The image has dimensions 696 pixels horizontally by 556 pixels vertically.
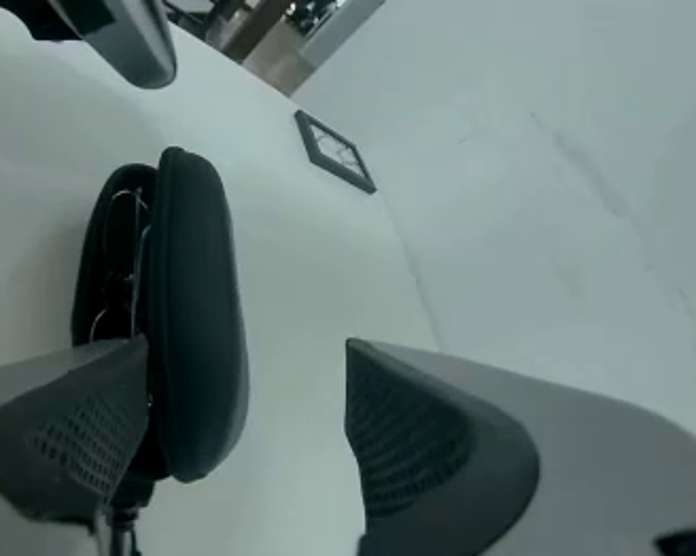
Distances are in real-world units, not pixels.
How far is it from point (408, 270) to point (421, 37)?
521mm

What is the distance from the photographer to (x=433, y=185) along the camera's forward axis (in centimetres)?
53.1

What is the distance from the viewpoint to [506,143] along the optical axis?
465 mm

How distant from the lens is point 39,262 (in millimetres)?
119

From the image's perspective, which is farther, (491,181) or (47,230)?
(491,181)

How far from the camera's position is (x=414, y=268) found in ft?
1.709

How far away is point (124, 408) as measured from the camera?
0.079m

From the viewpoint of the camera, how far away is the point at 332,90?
2.486 feet

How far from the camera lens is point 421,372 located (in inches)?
3.14

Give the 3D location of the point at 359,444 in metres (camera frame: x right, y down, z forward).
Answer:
(0.005, 0.048, 0.096)

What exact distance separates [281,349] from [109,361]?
0.583 feet

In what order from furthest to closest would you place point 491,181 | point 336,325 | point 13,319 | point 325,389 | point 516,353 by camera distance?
point 491,181
point 516,353
point 336,325
point 325,389
point 13,319

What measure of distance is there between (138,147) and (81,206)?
8.1 centimetres

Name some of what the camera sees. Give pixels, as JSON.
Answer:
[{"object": "dark case", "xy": [181, 291]}]

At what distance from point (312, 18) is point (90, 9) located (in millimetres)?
5296

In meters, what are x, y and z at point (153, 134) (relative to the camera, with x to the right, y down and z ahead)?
(-0.161, -0.117, 0.216)

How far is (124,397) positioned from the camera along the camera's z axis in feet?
0.260

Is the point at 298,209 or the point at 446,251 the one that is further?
the point at 446,251
